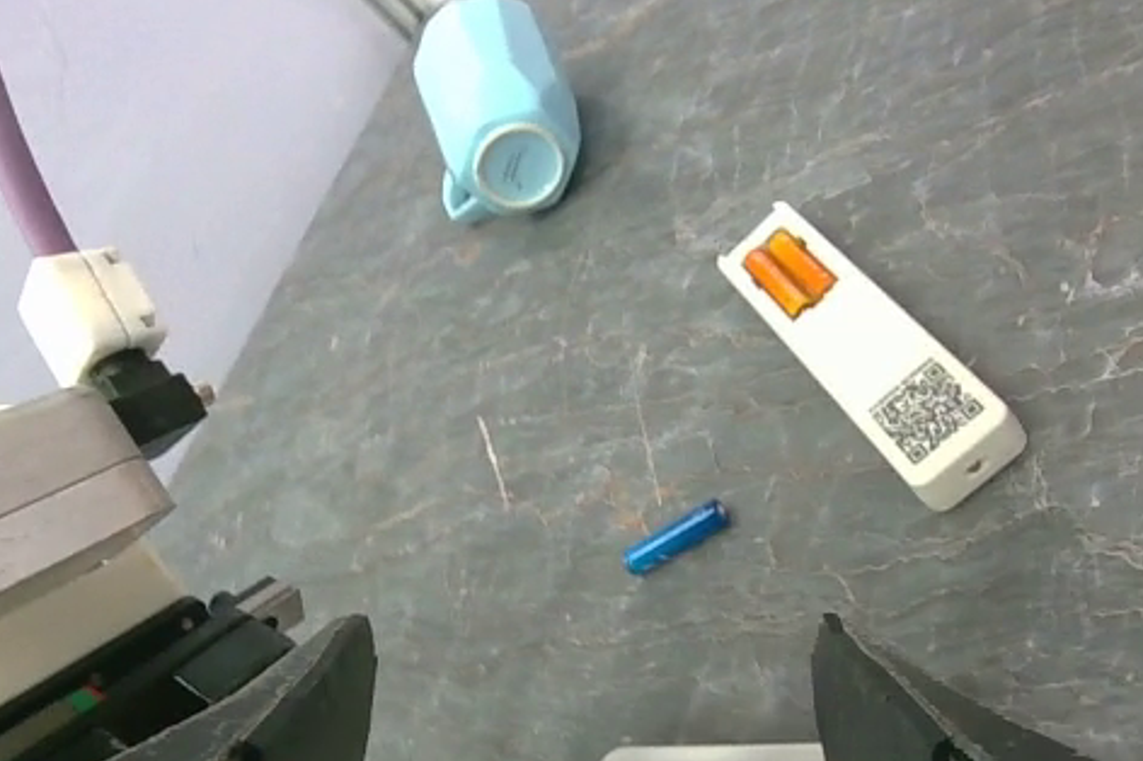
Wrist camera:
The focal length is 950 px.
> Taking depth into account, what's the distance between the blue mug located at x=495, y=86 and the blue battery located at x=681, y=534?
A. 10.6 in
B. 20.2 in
A
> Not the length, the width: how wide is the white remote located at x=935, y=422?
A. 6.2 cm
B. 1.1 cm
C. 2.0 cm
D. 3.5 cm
D
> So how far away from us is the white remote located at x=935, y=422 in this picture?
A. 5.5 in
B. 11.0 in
B
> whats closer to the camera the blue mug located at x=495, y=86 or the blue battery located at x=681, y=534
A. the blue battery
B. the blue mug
A
